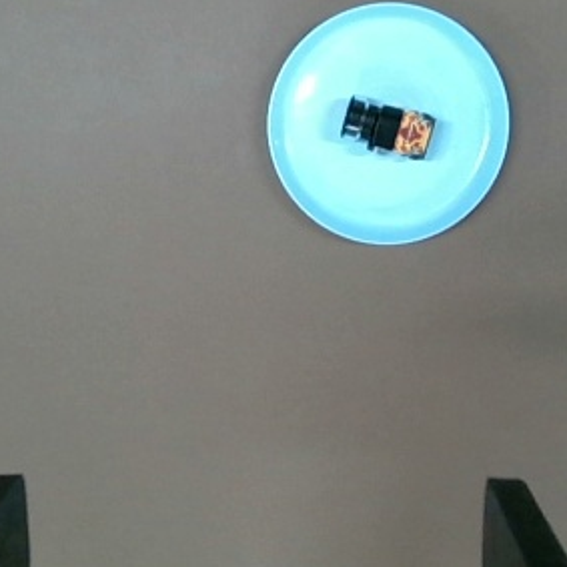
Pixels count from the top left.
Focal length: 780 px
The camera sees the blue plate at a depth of 23.8 inches.
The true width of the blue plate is 7.4 inches.
